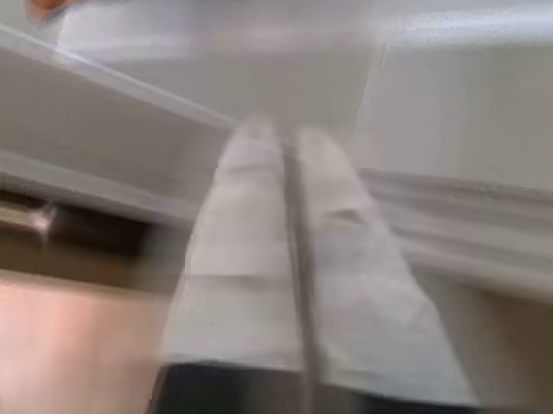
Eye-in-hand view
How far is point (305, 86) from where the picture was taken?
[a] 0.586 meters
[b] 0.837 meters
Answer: b
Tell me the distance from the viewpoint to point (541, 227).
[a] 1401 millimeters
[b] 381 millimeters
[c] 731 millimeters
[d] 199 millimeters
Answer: c
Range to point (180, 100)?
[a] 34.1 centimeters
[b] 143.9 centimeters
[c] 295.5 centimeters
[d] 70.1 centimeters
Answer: d
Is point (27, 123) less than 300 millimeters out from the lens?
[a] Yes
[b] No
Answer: b
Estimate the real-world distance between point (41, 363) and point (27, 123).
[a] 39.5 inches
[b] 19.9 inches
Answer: a
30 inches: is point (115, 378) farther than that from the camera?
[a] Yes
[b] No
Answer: a
